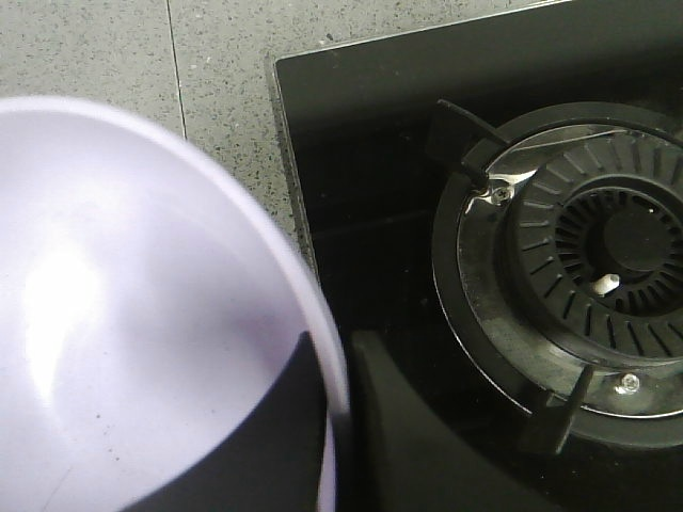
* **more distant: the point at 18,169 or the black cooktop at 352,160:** the black cooktop at 352,160
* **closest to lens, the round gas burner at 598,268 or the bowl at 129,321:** the bowl
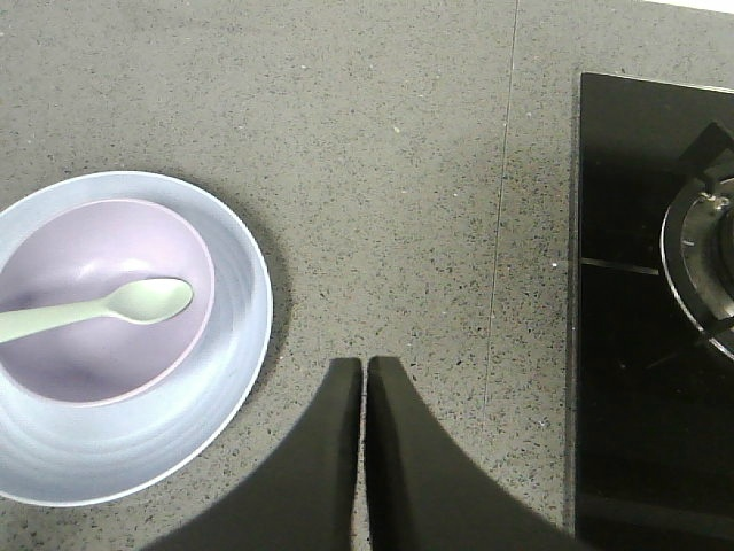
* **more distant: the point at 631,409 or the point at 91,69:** the point at 91,69
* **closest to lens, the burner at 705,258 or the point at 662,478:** the point at 662,478
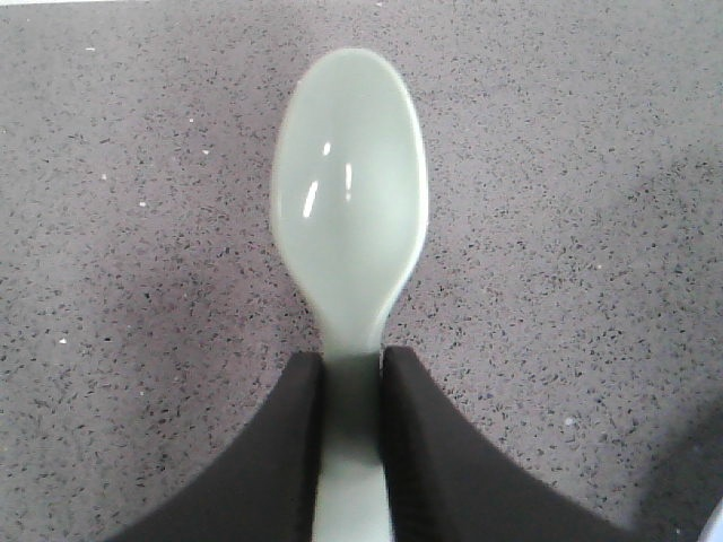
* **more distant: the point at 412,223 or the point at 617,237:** the point at 617,237
